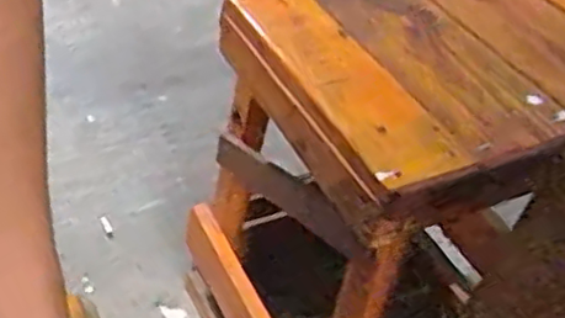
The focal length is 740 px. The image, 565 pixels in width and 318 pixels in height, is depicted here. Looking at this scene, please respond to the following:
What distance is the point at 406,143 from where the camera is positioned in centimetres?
57.0

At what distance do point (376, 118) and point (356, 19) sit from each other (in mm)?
142

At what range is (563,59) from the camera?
670mm

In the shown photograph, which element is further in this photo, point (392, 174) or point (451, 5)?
point (451, 5)

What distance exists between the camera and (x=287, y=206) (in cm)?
71.7

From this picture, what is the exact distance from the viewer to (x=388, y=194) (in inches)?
21.13

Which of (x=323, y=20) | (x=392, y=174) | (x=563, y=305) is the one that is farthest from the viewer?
(x=323, y=20)

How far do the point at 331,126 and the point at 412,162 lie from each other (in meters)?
0.068

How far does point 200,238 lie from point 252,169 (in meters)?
0.169

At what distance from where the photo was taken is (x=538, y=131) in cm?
58.7

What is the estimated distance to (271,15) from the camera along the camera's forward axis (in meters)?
0.692

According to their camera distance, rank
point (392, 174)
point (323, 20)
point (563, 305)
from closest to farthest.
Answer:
point (392, 174) < point (563, 305) < point (323, 20)

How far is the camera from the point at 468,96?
0.630 m

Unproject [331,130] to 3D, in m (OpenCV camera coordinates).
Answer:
(0.035, -0.021, 0.581)

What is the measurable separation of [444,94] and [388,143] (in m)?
0.086

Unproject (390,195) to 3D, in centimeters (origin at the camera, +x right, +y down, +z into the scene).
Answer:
(7.2, 2.6, 53.6)

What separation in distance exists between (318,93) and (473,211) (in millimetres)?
156

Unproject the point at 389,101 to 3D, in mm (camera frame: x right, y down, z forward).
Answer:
(80, -44, 614)

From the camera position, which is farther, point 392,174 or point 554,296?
point 554,296

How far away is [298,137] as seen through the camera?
2.049 ft

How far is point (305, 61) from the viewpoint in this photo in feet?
2.088

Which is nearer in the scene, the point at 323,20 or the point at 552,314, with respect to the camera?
the point at 552,314

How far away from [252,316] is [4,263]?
593 millimetres
